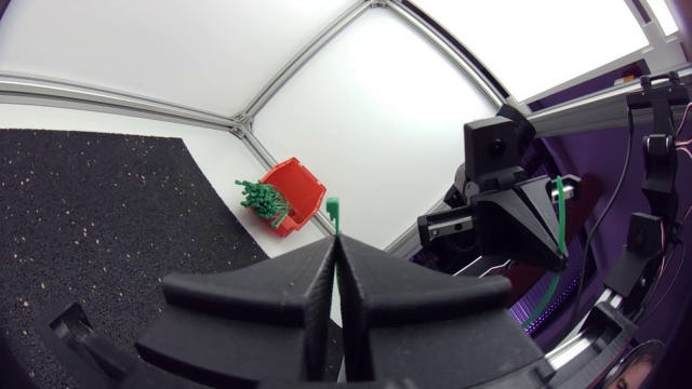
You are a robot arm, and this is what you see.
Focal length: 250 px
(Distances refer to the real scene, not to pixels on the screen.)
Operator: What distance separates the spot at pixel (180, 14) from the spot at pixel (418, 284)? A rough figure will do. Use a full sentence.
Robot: The actual distance between the spot at pixel (180, 14) and the spot at pixel (418, 284) is close to 583 millimeters.
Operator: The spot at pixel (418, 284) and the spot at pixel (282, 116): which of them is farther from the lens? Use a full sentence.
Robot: In this photo, of the spot at pixel (418, 284) and the spot at pixel (282, 116), the more distant one is the spot at pixel (282, 116).
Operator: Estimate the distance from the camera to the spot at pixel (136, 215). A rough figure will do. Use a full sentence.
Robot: In this image, the depth of the spot at pixel (136, 215) is roughly 266 millimeters.
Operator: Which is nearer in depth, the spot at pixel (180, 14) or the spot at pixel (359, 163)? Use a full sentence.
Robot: Measured from the camera, the closer of the spot at pixel (180, 14) and the spot at pixel (359, 163) is the spot at pixel (180, 14).
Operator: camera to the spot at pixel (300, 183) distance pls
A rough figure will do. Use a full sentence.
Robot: Measured from the camera, the spot at pixel (300, 183) is 731 millimeters away.
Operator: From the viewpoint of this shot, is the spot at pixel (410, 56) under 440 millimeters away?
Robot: no
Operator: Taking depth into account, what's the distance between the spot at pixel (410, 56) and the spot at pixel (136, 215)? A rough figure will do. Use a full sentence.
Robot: The 3D distance between the spot at pixel (410, 56) and the spot at pixel (136, 215) comes to 884 millimeters.
